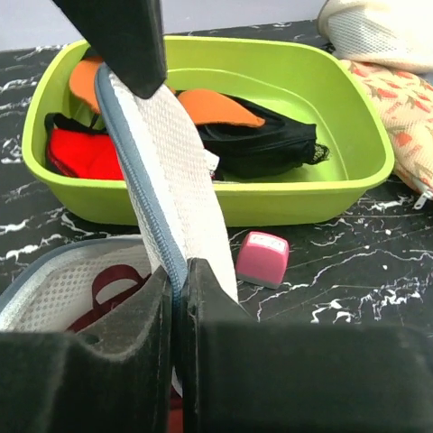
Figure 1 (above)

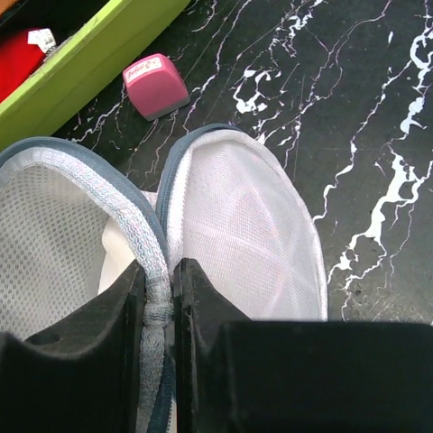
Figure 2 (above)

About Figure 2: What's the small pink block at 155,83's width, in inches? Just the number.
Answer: 1.7
